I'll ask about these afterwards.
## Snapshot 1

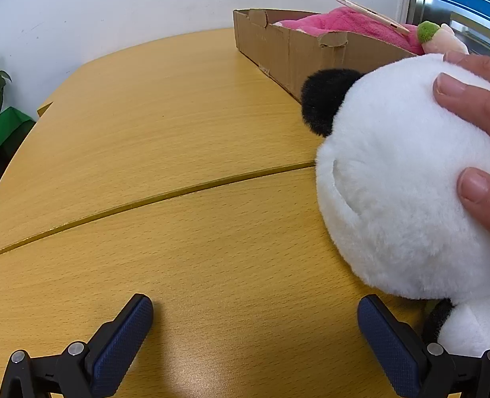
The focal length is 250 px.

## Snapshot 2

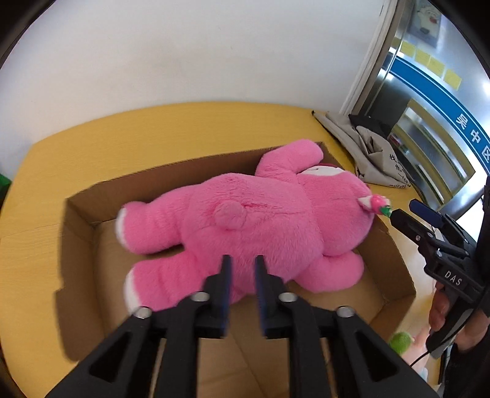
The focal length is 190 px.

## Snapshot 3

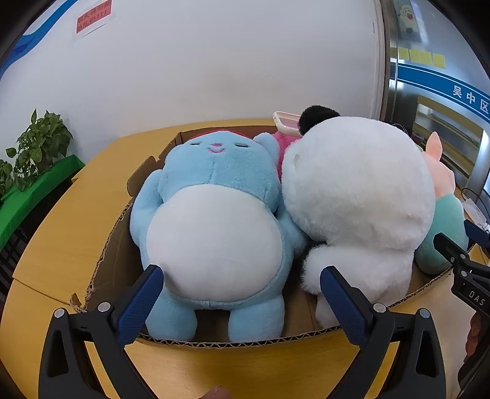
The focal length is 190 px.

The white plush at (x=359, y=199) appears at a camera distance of 9.3 centimetres.
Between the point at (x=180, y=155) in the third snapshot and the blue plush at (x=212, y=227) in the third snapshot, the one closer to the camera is the blue plush at (x=212, y=227) in the third snapshot.
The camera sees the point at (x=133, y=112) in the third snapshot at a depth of 64.8 centimetres.
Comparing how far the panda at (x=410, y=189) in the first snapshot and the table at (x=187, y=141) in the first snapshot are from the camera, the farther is the table.
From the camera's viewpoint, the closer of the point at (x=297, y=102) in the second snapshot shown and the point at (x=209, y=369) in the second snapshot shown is the point at (x=209, y=369) in the second snapshot shown.
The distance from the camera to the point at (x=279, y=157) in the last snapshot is 18.1 centimetres.
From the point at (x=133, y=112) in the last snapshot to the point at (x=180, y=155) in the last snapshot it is 77.7 centimetres.
